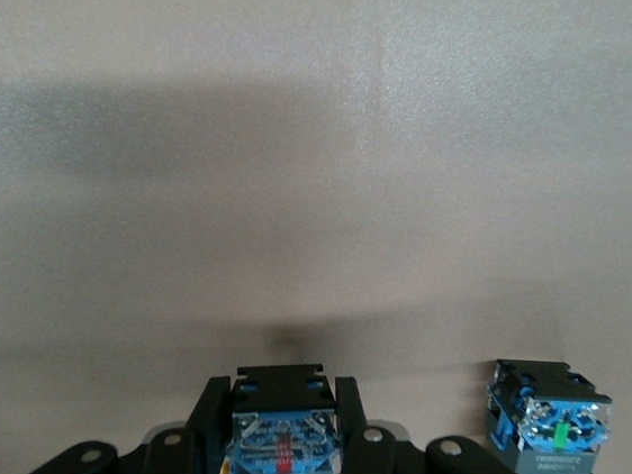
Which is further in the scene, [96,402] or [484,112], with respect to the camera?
[96,402]

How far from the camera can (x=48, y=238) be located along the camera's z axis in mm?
162

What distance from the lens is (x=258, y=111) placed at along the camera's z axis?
154 mm

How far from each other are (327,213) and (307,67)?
0.05 metres

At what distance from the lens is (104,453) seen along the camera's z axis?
10.7 cm

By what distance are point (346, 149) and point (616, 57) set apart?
0.10m

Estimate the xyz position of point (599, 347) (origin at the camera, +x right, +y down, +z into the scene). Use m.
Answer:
(0.125, 0.049, 0.191)

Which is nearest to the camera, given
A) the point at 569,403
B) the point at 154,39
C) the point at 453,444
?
the point at 453,444

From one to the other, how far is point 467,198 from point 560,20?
6.8 centimetres

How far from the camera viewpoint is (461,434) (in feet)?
0.66

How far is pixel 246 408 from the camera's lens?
138 mm

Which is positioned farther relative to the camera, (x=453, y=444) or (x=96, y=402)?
(x=96, y=402)

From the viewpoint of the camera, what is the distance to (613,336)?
0.19 m

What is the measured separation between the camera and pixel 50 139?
0.499ft

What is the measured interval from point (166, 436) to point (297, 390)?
47mm

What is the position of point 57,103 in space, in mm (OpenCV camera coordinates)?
(-89, -46, 149)

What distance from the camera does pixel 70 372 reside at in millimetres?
178

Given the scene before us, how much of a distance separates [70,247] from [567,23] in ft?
0.65

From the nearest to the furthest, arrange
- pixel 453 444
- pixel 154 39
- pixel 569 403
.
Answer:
pixel 453 444
pixel 154 39
pixel 569 403

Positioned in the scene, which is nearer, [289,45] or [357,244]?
[289,45]

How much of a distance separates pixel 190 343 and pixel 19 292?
2.71 inches

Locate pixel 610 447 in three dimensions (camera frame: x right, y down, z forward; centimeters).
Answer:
(14.1, 10.1, 20.8)

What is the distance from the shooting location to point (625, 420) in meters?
0.20
